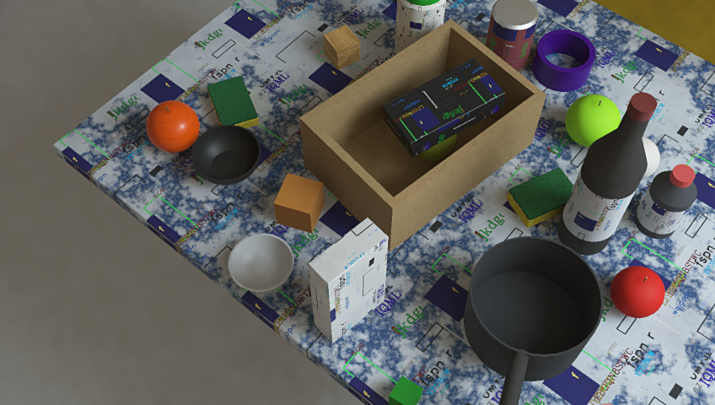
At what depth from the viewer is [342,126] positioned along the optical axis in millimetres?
1229

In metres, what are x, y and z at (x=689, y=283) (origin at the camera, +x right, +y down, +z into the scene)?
(0.470, 0.115, 1.147)

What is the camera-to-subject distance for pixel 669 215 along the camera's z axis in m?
1.13

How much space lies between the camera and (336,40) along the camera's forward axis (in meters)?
1.34

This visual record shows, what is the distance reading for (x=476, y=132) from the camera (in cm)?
128.7

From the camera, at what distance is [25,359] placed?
1.88m

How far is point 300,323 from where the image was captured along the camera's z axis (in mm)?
1116

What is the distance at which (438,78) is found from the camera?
3.912 ft

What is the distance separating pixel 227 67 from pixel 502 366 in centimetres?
67.9

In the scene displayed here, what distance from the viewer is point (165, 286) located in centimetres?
198.3

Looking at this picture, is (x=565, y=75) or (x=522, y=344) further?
(x=565, y=75)

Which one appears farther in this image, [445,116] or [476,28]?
[476,28]

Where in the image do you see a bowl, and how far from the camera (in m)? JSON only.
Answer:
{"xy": [226, 154], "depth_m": 1.264}

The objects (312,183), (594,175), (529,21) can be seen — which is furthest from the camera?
(529,21)

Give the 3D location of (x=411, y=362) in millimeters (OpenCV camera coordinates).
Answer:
(72, 214, 1086)

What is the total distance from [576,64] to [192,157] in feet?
2.15

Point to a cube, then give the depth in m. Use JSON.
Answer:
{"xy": [341, 47], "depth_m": 1.329}

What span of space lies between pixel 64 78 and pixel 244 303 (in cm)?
146.5

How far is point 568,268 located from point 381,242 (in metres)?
0.29
